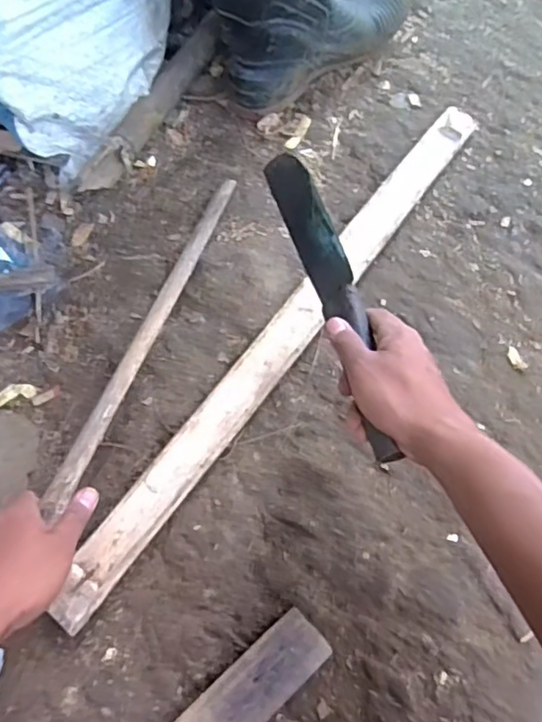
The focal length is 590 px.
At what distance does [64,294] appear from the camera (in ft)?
2.204

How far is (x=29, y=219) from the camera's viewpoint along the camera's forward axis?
71.8cm

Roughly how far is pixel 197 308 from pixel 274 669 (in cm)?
35.5

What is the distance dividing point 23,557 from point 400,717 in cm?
31.5

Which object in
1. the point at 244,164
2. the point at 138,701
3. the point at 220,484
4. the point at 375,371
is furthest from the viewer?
the point at 244,164

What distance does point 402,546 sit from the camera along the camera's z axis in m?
0.522

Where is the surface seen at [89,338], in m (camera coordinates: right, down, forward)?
(-0.200, -0.024, 0.648)

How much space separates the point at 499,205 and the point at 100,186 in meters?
0.473

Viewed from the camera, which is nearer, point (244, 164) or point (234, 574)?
point (234, 574)

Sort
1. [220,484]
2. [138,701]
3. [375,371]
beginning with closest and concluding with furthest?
[375,371] → [138,701] → [220,484]

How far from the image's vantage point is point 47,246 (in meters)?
0.700

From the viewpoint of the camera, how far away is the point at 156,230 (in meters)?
0.701

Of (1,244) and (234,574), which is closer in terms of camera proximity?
(234,574)

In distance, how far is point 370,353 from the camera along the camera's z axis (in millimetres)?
432

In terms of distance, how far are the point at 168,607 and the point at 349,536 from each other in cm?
16.9

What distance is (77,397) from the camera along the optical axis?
629 millimetres

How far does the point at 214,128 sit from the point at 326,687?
2.193ft

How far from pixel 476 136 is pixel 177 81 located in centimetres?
39.2

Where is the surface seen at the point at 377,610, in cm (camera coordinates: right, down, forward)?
(9.0, 21.2, 50.0)

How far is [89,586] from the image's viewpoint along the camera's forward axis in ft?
1.641

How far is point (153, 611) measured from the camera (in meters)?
0.506

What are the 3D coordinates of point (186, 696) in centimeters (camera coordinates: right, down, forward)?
(-6.9, 27.2, 47.7)

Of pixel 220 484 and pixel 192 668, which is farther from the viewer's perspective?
pixel 220 484
